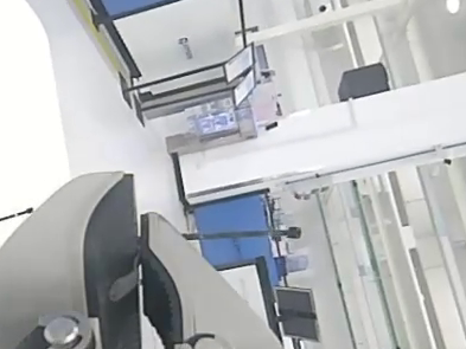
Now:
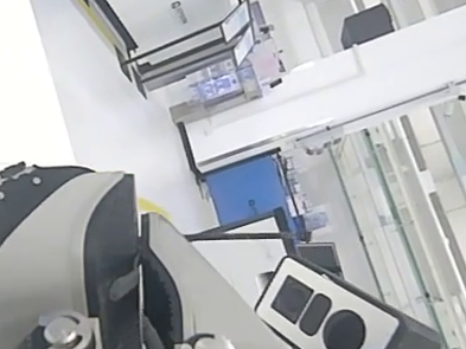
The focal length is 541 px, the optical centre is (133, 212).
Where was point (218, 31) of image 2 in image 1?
[221, 70]
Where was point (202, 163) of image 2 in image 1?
[192, 195]
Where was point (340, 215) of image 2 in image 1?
[321, 261]
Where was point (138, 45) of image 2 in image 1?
[141, 74]
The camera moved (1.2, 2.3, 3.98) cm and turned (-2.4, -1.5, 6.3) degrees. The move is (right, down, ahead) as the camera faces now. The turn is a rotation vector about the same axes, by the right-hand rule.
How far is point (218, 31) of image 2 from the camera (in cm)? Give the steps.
Same point in image 1: (221, 70)
Lens distortion: small
Corrected for the turn = (221, 70) rotated by (2.4, 1.5, -6.3) degrees = (219, 35)
Shift in y = 35 − 31 = 4 px, too small to triangulate
Estimated depth ≈ 384.5 cm
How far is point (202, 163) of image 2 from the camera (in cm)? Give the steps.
Same point in image 1: (192, 195)
Lens distortion: small
Corrected for the turn = (192, 195) rotated by (2.4, 1.5, -6.3) degrees = (203, 165)
Shift in y = 165 − 163 = 2 px, too small to triangulate
Estimated depth ≈ 414.8 cm
